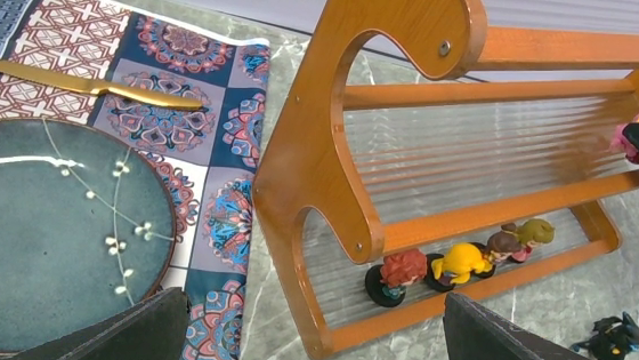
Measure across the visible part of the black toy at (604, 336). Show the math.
True span ≈ 5.7 cm
Opposite edges: (593, 325), (625, 357)
Apparent span = √((625 - 593)² + (357 - 325)²) = 45 px
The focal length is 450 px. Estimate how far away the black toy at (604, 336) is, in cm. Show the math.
Depth = focal length · true span / apparent span = 450 · 5.7 / 45 = 57.0 cm
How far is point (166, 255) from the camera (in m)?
0.387
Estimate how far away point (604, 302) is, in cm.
61.1
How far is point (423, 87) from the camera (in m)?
0.399
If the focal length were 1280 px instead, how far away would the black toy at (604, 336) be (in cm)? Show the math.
Depth = focal length · true span / apparent span = 1280 · 5.7 / 45 = 162.1 cm
